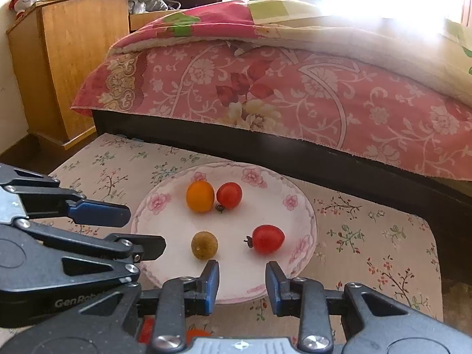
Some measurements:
[INFO] the orange fruit @ (200, 193) grasp width: 3.1 cm
[INFO] the large dark tomato @ (268, 238) breadth: 3.0 cm
